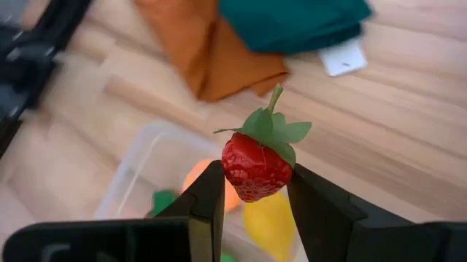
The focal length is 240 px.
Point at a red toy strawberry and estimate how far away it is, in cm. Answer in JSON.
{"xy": [258, 153], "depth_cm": 9.4}
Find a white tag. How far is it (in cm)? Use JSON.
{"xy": [343, 57], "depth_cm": 23.3}
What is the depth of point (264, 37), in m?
0.231
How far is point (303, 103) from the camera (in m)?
0.238
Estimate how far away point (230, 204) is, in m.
0.213
